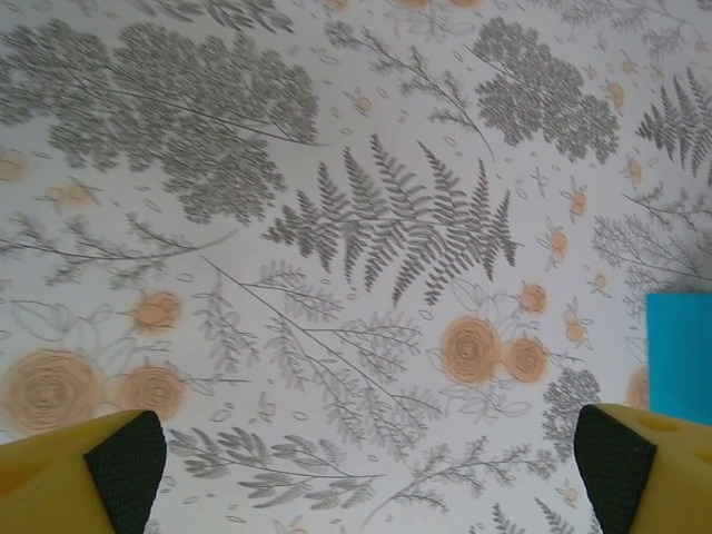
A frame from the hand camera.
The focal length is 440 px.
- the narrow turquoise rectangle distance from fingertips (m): 0.296
